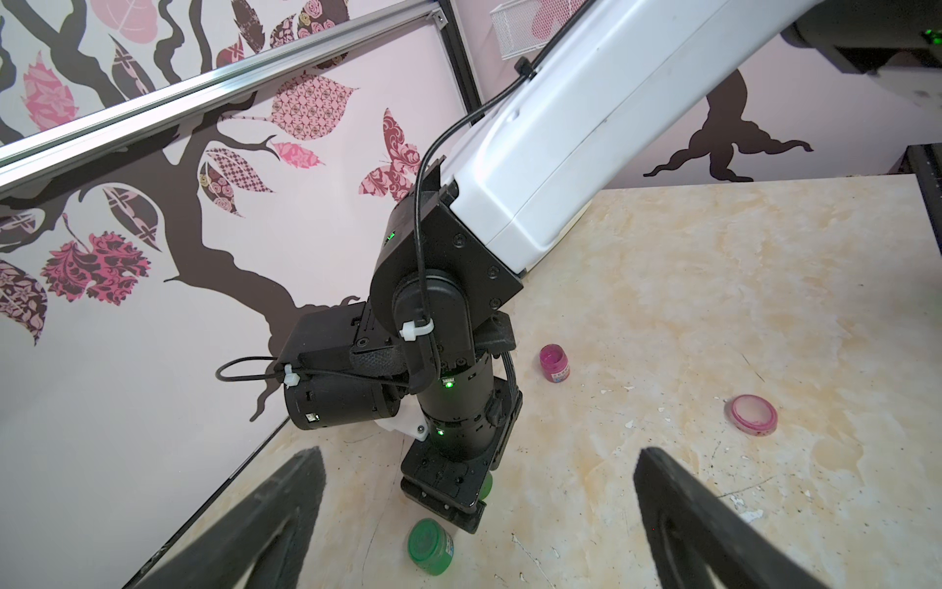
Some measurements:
To fit around the green paint jar at (430, 541), the fingers should spread 4.4 cm.
The magenta plastic paint jar at (554, 361) appears at a camera distance of 41.0 cm.
The depth at the green paint jar at (430, 541) is 29.7 cm.
